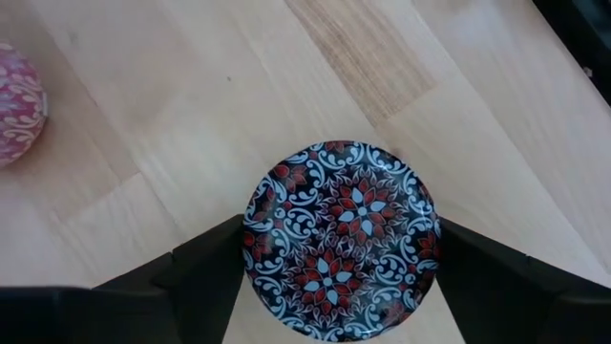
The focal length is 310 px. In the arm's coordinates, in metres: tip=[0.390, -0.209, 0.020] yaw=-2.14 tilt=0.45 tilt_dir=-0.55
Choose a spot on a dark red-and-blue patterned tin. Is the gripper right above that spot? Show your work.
Dark red-and-blue patterned tin: at (340, 253)
Going straight down, the gripper lands at: (336, 229)
Offset right in the image ≈ 0.000 m
Offset up in the image ≈ -0.007 m
Image right, in the arm's axes = (cos(yaw), sin(yaw)) = (cos(-2.14), sin(-2.14)) = (-0.539, -0.842)
Image up, in the arm's axes = (-sin(yaw), cos(yaw)) = (0.842, -0.539)
Move = offset right * image right + offset up * image up = 0.000 * (-0.539, -0.842) + (-0.007) * (0.842, -0.539) = (-0.006, 0.004) m
Goal = tip + move = (0.390, -0.209) + (-0.006, 0.004) = (0.384, -0.205) m
Length of the move = sqrt((-0.006)^2 + 0.004^2) = 0.007 m
Lined up (within 0.02 m)? 0.007 < 0.02, so yes
